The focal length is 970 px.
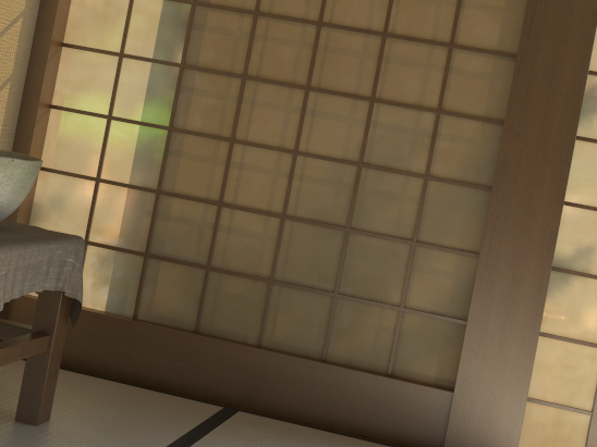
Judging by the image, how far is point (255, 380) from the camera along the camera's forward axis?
146 inches

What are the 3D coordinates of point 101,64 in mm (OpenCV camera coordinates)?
(-771, -629, 3874)

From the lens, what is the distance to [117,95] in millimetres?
3864

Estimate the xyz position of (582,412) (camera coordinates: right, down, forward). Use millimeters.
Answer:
(1052, 705, 3552)

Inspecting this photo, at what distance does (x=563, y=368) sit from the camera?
3.57 meters

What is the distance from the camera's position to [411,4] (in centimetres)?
356

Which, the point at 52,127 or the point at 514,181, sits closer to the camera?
the point at 514,181

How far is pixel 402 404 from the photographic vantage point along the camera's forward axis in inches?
141

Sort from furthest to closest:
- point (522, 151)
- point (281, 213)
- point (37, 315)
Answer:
point (281, 213) → point (522, 151) → point (37, 315)

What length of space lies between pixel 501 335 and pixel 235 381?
3.35 ft

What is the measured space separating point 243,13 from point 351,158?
0.70m

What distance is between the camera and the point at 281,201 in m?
3.71

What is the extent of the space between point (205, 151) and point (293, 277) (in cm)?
60

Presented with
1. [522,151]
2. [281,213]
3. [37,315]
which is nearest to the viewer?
[37,315]

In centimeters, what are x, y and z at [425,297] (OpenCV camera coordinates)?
(47, 27, 358)

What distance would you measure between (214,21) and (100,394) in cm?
145

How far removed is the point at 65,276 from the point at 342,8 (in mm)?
1425

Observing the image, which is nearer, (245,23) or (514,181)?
(514,181)

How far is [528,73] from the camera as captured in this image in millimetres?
3364

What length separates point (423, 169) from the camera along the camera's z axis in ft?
11.7

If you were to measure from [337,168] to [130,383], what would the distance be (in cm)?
113

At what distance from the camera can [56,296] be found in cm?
310

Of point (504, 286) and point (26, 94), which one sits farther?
point (26, 94)
